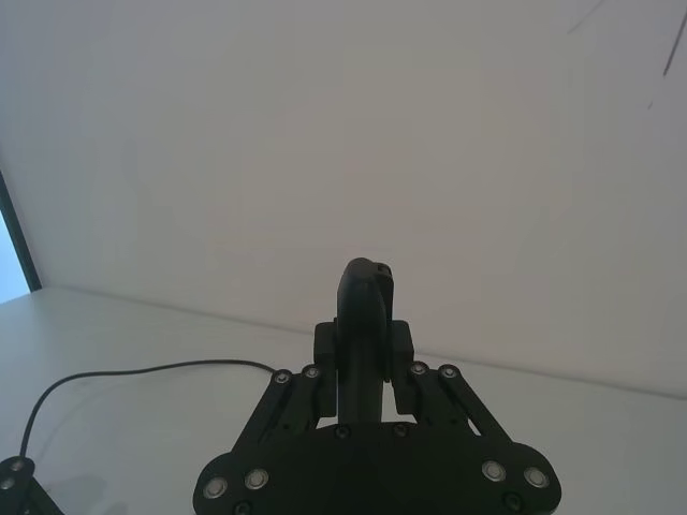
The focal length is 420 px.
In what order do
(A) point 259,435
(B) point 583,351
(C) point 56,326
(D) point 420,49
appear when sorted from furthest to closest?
(C) point 56,326 → (B) point 583,351 → (D) point 420,49 → (A) point 259,435

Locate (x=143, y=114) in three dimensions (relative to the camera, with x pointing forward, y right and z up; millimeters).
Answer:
(591, -286, 203)

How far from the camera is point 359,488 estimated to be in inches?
3.81

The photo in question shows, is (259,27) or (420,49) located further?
(259,27)

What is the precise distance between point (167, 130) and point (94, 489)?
1.444ft

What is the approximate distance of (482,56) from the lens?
401 millimetres

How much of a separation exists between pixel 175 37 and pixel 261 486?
1.888ft

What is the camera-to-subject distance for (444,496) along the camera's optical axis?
0.311 ft

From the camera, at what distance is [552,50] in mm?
378

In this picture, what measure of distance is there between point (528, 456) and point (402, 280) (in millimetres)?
417

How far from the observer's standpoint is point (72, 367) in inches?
21.21

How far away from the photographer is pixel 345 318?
157mm

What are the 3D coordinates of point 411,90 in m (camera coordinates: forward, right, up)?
(0.436, 0.069, 0.173)

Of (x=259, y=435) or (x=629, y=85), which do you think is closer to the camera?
(x=259, y=435)

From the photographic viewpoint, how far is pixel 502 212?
0.444 metres

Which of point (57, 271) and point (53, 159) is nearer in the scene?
point (53, 159)

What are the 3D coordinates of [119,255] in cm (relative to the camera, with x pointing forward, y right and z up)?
(72.7, -39.1, 0.3)

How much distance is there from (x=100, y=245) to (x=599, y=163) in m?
0.757

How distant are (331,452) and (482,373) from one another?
415mm

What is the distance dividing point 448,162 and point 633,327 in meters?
0.258

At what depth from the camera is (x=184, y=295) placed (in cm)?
69.5

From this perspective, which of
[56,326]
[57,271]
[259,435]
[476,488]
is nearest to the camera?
[476,488]

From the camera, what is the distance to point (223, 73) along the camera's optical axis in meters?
0.517
